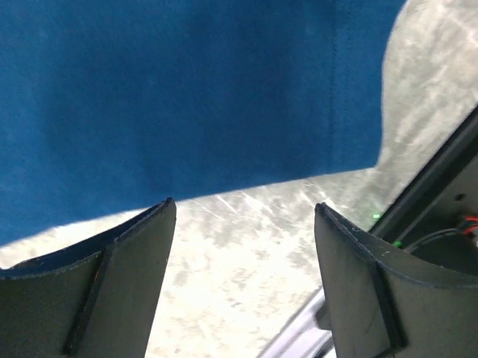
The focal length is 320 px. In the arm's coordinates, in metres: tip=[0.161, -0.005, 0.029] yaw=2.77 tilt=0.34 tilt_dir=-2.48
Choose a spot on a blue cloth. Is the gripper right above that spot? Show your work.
Blue cloth: at (149, 88)
Where the gripper would land: (238, 179)
Offset right in the image ≈ -0.037 m
Offset up in the image ≈ 0.053 m
Image right, in the arm's axes = (cos(yaw), sin(yaw)) = (cos(2.77), sin(2.77)) = (-0.932, 0.363)
Image up, in the arm's axes = (-sin(yaw), cos(yaw)) = (-0.363, -0.932)
Move = offset right * image right + offset up * image up = -0.037 * (-0.932, 0.363) + 0.053 * (-0.363, -0.932) = (0.015, -0.063) m
New position = tip + move = (0.161, -0.005) + (0.015, -0.063) = (0.176, -0.068) m
Length of the move = sqrt(0.015^2 + (-0.063)^2) = 0.065 m
Lined up (within 0.02 m)? 0.065 >= 0.02, so no
